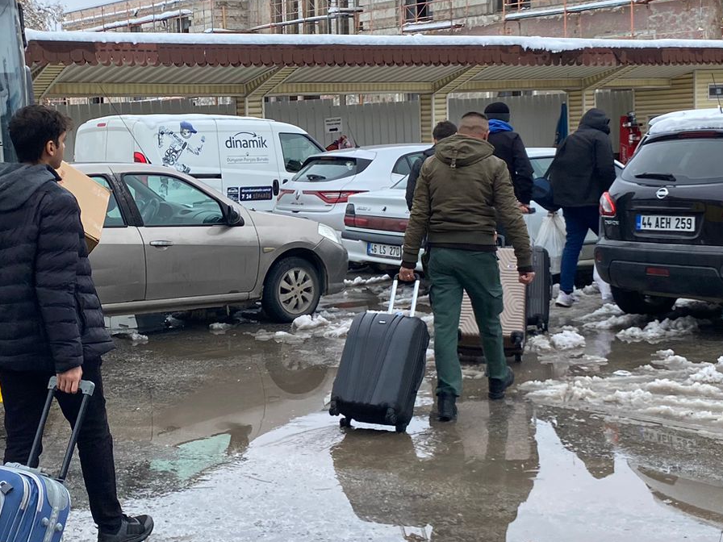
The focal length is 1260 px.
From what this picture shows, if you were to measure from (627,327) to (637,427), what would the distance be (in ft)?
11.7

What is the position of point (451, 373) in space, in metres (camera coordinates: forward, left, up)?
(7.92, -0.54, -0.63)

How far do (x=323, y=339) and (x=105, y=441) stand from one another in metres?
5.68

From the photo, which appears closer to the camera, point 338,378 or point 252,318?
point 338,378

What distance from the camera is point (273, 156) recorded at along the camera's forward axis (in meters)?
17.1

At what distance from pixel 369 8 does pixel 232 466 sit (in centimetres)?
4410

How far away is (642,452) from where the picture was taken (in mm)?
7142

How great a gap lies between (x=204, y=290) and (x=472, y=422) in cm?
370

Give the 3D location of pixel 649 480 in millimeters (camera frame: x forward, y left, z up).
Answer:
(6617, -1427, -1049)

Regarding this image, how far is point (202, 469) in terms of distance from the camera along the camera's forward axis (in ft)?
22.3

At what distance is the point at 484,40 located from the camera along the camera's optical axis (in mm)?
24908

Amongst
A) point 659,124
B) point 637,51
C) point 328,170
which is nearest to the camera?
point 659,124

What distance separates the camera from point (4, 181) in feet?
15.8

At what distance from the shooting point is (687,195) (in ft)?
33.2

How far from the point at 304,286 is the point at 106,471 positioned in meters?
6.52

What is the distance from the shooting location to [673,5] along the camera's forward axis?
40948mm

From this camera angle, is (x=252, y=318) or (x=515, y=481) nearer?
(x=515, y=481)

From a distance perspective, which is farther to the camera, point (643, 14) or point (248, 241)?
point (643, 14)

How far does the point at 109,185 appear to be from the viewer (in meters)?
10.6

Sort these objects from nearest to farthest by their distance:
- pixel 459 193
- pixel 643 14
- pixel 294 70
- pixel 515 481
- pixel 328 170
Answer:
pixel 515 481 < pixel 459 193 < pixel 328 170 < pixel 294 70 < pixel 643 14

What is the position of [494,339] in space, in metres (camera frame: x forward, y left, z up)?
(8.24, -0.83, -0.44)

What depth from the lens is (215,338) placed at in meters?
11.0

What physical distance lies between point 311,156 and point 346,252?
3568 mm
